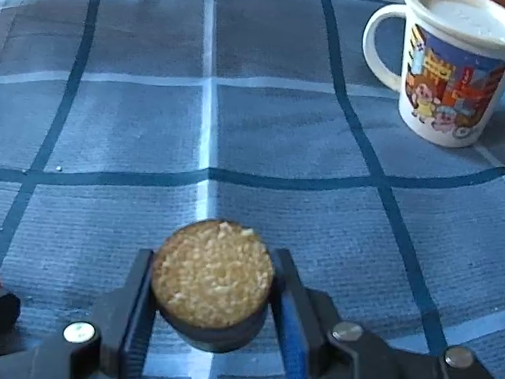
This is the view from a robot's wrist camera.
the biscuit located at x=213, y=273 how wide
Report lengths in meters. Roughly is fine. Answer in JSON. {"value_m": 0.03}
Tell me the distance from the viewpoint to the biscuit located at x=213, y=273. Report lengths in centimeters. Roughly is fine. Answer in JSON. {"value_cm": 10}
